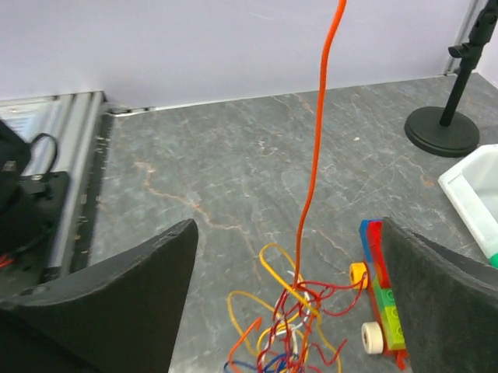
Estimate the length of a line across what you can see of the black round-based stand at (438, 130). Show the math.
True size ≈ 11.1 cm
Edges: (406, 122), (478, 142)
Size in pixels = √((478 - 406)² + (142 - 122)²) = 75 px
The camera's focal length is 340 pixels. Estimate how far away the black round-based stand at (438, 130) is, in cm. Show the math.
Distance = focal length · true size / size in pixels = 340 · 11.1 / 75 = 50.3 cm
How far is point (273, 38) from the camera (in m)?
0.611
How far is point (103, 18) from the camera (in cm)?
52.5
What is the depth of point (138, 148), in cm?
50.5
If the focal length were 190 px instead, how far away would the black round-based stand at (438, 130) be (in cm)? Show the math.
Distance = focal length · true size / size in pixels = 190 · 11.1 / 75 = 28.1 cm
